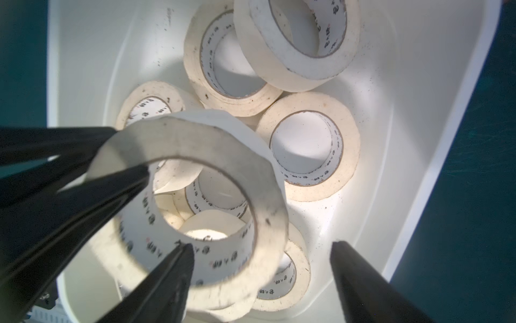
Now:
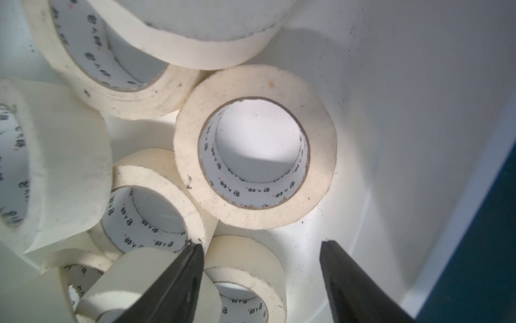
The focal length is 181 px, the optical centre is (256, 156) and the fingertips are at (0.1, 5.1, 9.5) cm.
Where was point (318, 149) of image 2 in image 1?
[348, 147]
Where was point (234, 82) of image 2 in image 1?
[302, 100]
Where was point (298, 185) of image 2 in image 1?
[332, 172]
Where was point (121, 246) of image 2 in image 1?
[193, 208]
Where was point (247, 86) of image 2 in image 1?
[309, 104]
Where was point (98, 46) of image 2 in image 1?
[210, 69]
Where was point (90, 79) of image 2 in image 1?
[211, 88]
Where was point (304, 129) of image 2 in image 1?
[341, 133]
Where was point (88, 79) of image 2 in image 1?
[210, 88]
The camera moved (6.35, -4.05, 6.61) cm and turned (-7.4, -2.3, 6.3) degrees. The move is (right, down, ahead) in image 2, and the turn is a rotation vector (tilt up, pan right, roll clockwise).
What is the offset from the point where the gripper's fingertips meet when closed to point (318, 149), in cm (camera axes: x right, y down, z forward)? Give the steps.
In image 1: (348, 147)
Lens distortion: small
With the camera's turn undone = (348, 147) rotated by (7.4, 2.3, -6.3) degrees = (356, 112)
Shift in x = 356 - 318 = 38 px
Pixels from centre = 356 - 256 = 100 px
Depth = (focal length * move right - pixels from centre * move ahead) / shift = (181 * 6.35 - 100 * 6.61) / 38 = (1149.35 - 661) / 38 = 488.35 / 38 = 12.9 cm
Right of the camera = (x - centre x) * depth / focal length = (318 - 256) * 12.9 / 181 = 4.4 cm
Down from the camera = (y - centre y) * depth / focal length = (149 - 156) * 12.9 / 181 = -0.5 cm
From the fingertips = (right, down, depth) - fingertips = (4.4, -0.5, 12.9) - (0.1, 5.1, 9.5) = (4.3, -5.6, 3.4) cm
Would closing now pinch that exact spot? no
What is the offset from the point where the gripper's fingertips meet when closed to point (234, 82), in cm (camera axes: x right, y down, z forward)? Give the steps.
In image 1: (302, 100)
Lens distortion: small
With the camera's turn undone = (302, 100) rotated by (7.4, 2.3, -6.3) degrees = (304, 67)
Shift in x = 304 - 234 = 70 px
Pixels from centre = 304 - 256 = 48 px
Depth = (focal length * move right - pixels from centre * move ahead) / shift = (181 * 6.35 - 48 * 6.61) / 70 = (1149.35 - 317.28) / 70 = 832.07 / 70 = 11.9 cm
Right of the camera ≈ -1.5 cm
Down from the camera ≈ -4.6 cm
From the fingertips = (right, down, depth) - fingertips = (-1.5, -4.6, 11.9) - (0.1, 5.1, 9.5) = (-1.6, -9.7, 2.4) cm
Would closing now pinch that exact spot? no
